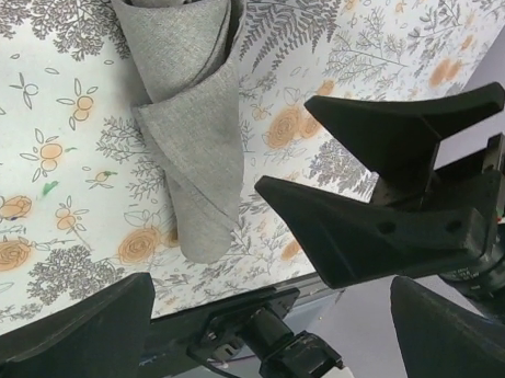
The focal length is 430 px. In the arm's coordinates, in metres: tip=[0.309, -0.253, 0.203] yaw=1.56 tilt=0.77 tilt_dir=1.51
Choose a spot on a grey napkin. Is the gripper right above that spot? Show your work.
Grey napkin: at (179, 12)
Spot straight below the gripper: (38, 72)
Offset right in the picture: about 0.065 m
Offset up in the picture: about 0.026 m
Picture right, in the arm's axes = (cos(yaw), sin(yaw)) = (cos(1.56), sin(1.56)) = (0.011, 1.000)
Picture up, in the arm's axes = (-sin(yaw), cos(yaw)) = (-1.000, 0.011)
Move = offset right * picture right + offset up * picture up = 0.065 * (0.011, 1.000) + 0.026 * (-1.000, 0.011) = (-0.025, 0.065) m
Goal = tip + move = (0.309, -0.253) + (-0.025, 0.065) = (0.284, -0.188) m
Distance to move = sqrt((-0.025)^2 + 0.065^2) = 0.070 m
Lined up (within 0.02 m)? 0.070 >= 0.02, so no
